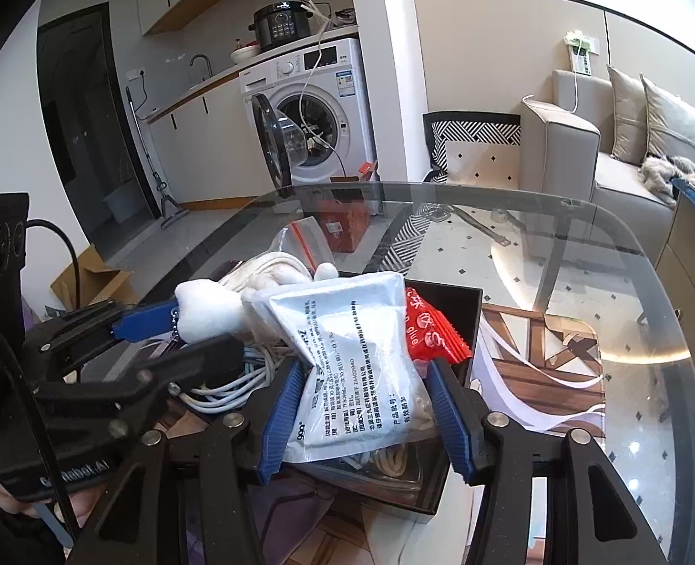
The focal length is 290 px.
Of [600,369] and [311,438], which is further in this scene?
[600,369]

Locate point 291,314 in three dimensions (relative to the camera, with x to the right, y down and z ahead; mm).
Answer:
(-24, 14, 125)

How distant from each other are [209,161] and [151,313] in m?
1.895

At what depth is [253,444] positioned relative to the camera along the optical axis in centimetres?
6.9

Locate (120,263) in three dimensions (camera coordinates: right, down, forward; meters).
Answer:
(-1.656, -0.154, 1.654)

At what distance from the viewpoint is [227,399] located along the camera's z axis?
140 mm

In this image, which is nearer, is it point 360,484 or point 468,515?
point 360,484

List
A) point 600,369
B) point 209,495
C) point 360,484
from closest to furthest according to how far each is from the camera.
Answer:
point 209,495 < point 360,484 < point 600,369

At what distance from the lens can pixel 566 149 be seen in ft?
1.997

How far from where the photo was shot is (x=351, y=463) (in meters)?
0.101

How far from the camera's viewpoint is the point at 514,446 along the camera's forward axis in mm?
61

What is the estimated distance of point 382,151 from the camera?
113.9cm

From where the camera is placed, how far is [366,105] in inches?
40.46

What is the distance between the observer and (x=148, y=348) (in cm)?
27.4

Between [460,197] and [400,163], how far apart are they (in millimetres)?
793

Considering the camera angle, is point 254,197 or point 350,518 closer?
point 350,518

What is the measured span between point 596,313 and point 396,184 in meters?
0.380

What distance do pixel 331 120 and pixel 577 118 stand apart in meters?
0.960

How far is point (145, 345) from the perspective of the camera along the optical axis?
278 millimetres

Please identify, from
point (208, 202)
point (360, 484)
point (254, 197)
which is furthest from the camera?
point (208, 202)

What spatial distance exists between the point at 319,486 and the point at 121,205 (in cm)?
346.2

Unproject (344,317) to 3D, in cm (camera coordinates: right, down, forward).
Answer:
(-0.1, 1.6, 13.1)

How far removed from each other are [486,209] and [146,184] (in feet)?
7.792
